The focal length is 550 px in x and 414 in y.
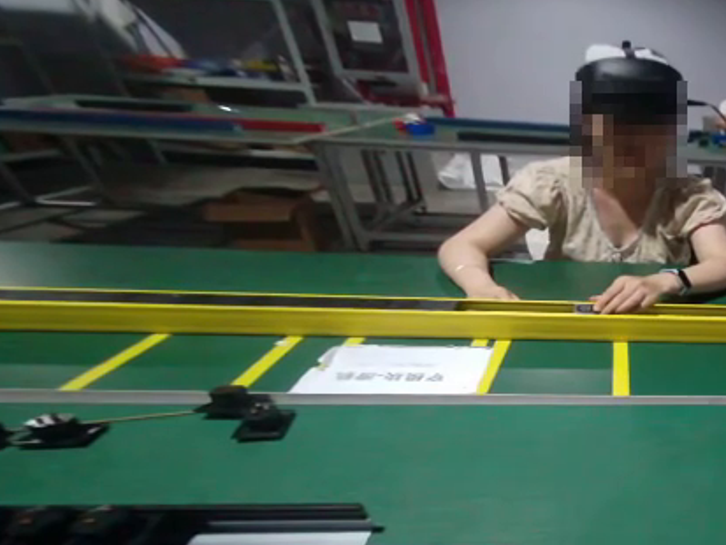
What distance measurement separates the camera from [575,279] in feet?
4.014

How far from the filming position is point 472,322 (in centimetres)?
85.0

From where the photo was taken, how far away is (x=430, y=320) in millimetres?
869

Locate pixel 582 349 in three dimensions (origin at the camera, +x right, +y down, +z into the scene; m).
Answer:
(0.556, 0.256, 1.587)

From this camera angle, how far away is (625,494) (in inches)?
17.56

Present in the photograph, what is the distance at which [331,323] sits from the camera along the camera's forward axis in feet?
2.988

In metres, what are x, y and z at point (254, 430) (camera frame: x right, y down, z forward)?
(-0.121, 0.231, 0.721)

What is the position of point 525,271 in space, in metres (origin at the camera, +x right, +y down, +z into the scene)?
(0.304, -0.026, 1.249)

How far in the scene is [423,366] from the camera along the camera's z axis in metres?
0.806

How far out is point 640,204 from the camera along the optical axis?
107.7 centimetres

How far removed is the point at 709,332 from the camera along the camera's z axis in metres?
0.700

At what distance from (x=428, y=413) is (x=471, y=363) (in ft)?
0.428

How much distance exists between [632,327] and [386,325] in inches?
13.78

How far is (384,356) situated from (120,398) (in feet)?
0.885

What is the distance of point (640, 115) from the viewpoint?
0.993m
